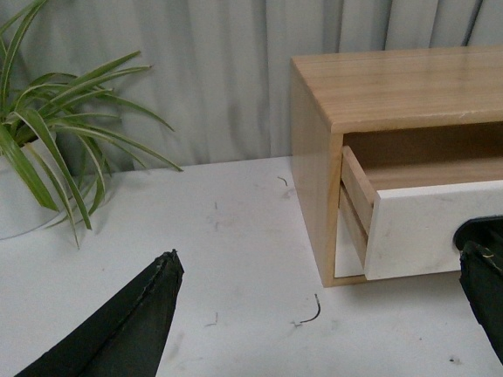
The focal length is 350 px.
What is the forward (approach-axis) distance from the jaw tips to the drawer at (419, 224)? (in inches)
4.4 in
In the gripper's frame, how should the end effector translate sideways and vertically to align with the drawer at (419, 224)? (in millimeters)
88 mm to the right and 81 mm down
